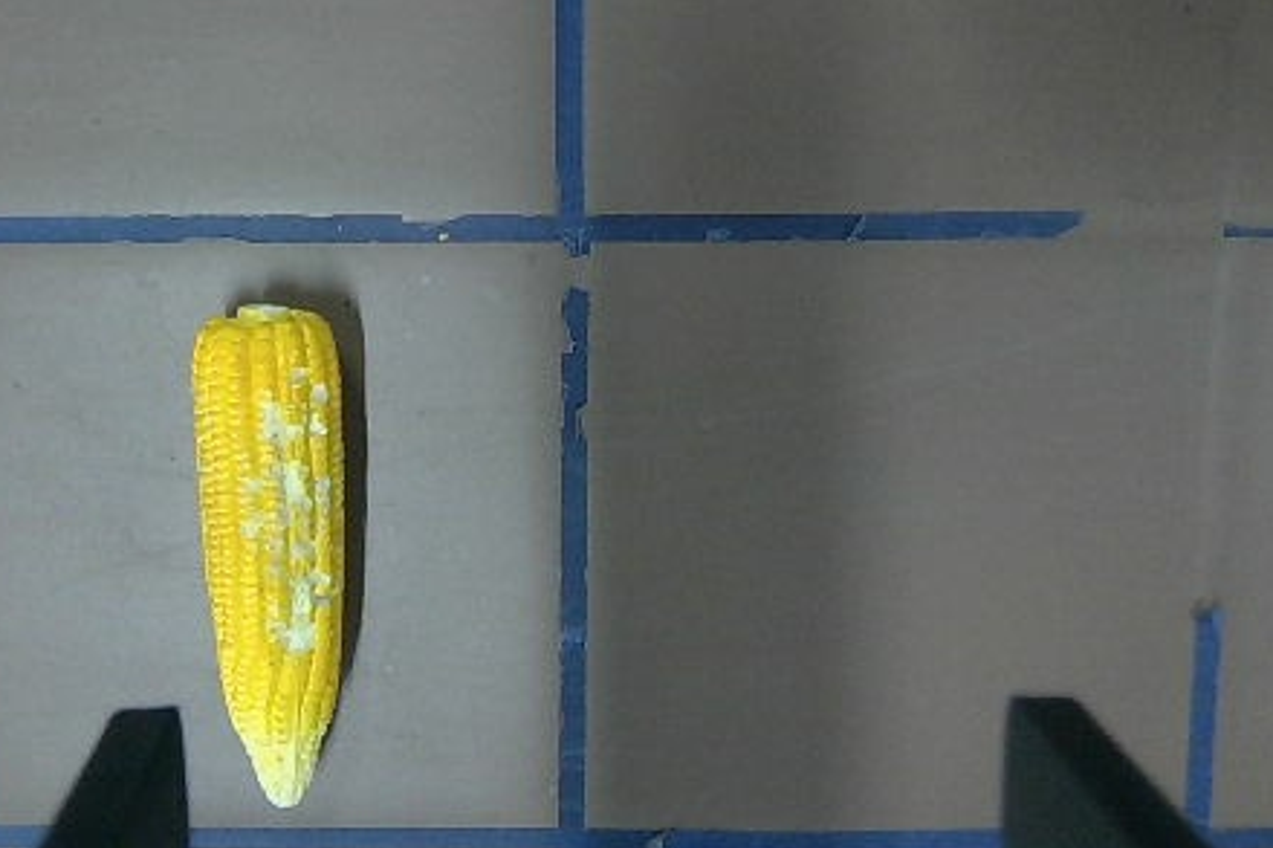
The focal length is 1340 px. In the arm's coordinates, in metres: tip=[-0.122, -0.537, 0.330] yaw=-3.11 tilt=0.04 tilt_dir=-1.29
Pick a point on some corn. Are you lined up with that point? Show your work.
Corn: at (273, 542)
Where the gripper would land: (530, 341)
Gap right in the picture: about -0.090 m
Gap up in the picture: about -0.061 m
Picture right, in the arm's axes = (cos(yaw), sin(yaw)) = (cos(-3.11), sin(-3.11)) = (-1.000, -0.032)
Picture up, in the arm's axes = (-sin(yaw), cos(yaw)) = (0.032, -1.000)
Move = gap right * picture right + gap up * picture up = -0.090 * (-1.000, -0.032) + (-0.061) * (0.032, -1.000) = (0.088, 0.064) m
Goal = tip + move = (-0.122, -0.537) + (0.088, 0.064) = (-0.034, -0.473) m
Distance to move = sqrt(0.088^2 + 0.064^2) = 0.109 m
Lined up (within 0.02 m)? 0.109 >= 0.02, so no
